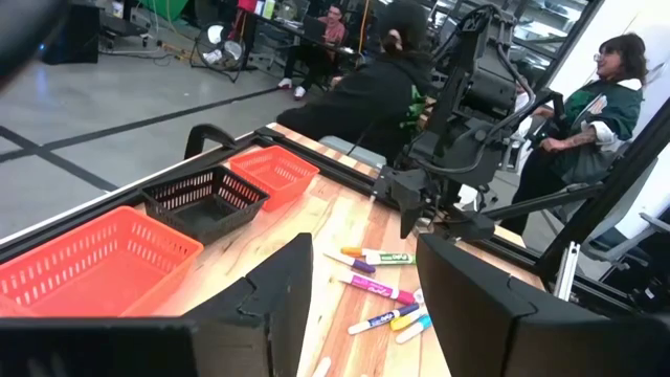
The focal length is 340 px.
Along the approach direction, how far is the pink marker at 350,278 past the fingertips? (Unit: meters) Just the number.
0.338
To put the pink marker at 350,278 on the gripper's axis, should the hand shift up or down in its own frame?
down
